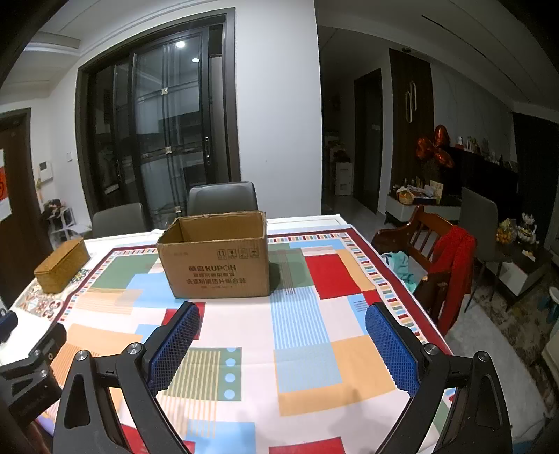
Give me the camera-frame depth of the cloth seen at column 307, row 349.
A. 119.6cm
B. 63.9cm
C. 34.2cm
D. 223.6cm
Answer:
C.
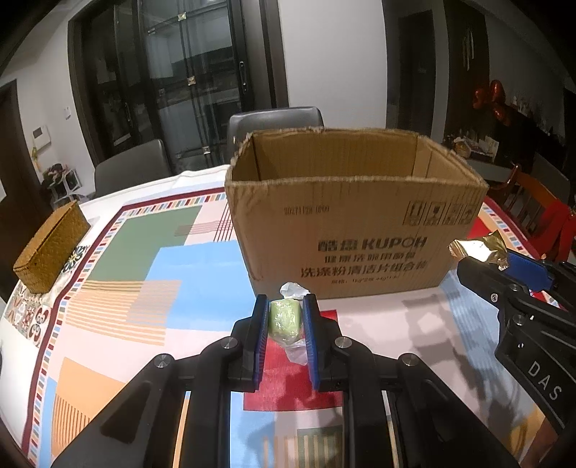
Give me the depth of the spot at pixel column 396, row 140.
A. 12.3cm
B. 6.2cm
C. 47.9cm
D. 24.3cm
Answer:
D.
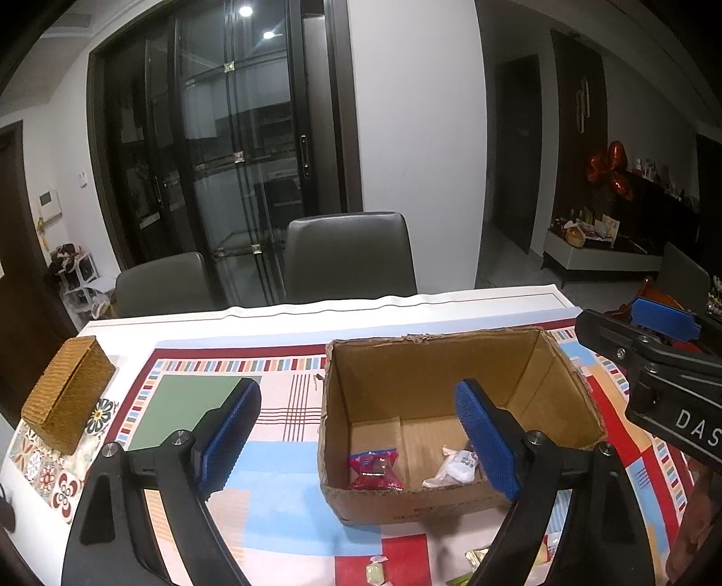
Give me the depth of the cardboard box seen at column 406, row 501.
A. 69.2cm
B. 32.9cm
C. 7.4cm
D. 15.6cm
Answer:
D.
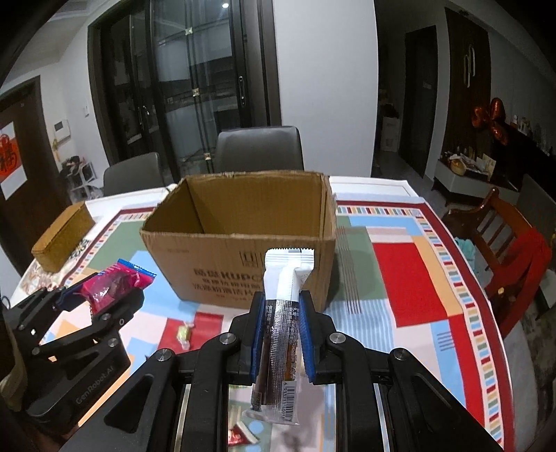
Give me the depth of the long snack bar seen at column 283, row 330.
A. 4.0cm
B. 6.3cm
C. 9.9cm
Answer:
C.
